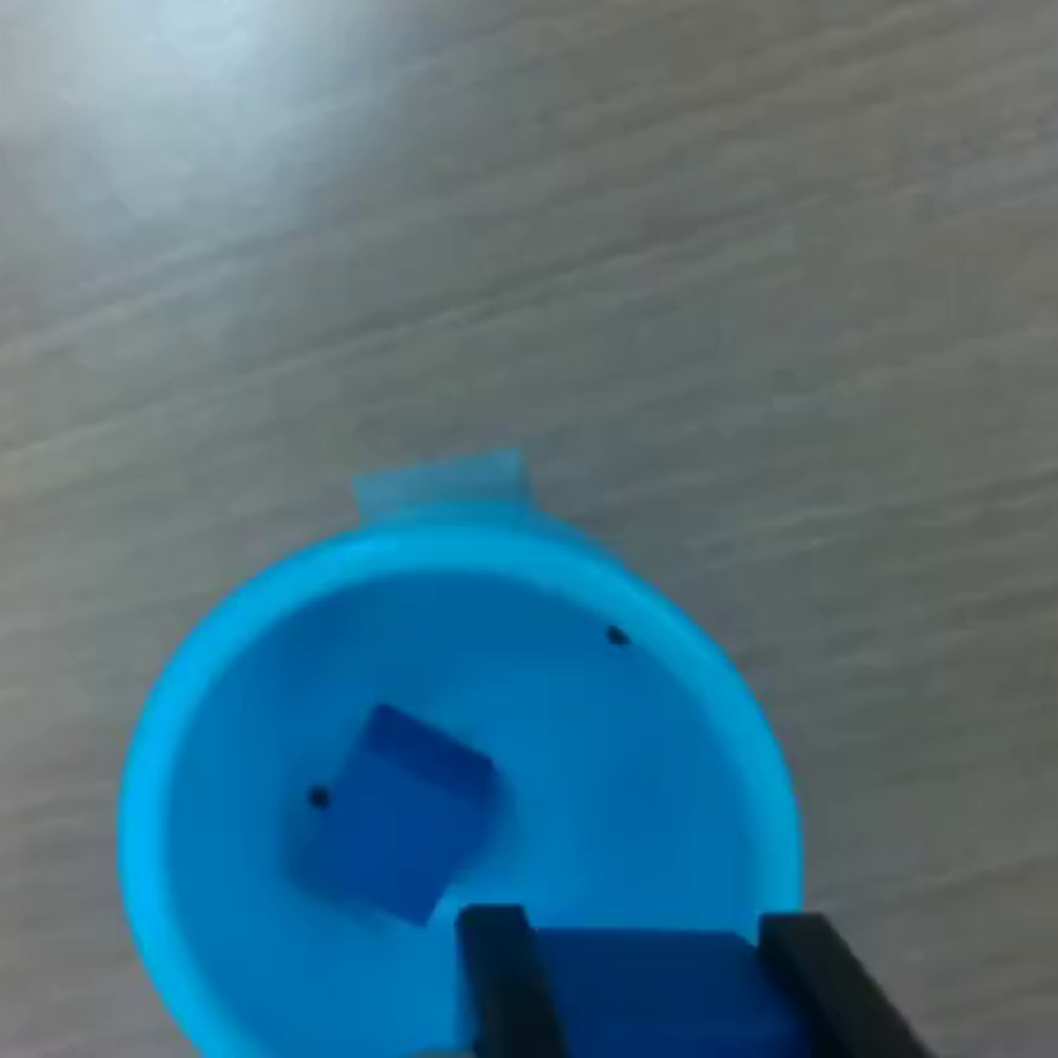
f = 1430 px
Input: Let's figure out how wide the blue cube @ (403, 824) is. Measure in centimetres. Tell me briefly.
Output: About 2.7 cm, judging by the image.
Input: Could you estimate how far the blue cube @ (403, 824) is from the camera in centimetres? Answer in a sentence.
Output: I'd say 25.4 cm.
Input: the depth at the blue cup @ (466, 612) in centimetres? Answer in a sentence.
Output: I'd estimate 27.2 cm.
